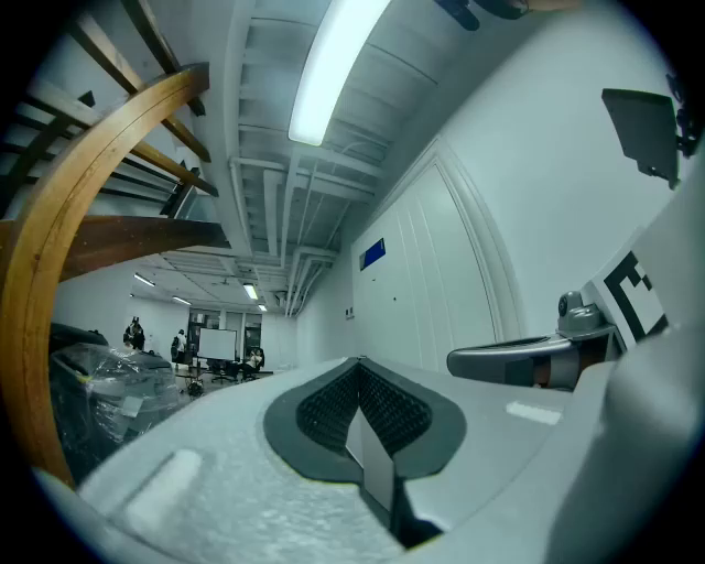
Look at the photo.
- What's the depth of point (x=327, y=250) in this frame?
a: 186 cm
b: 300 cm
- a: 186 cm
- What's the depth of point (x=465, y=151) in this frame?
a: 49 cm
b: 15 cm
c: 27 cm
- a: 49 cm
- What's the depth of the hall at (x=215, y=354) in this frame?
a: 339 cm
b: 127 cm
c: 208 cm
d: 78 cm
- a: 339 cm
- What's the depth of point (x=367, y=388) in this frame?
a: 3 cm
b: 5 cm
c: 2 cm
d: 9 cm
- d: 9 cm
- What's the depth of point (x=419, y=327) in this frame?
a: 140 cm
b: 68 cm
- b: 68 cm
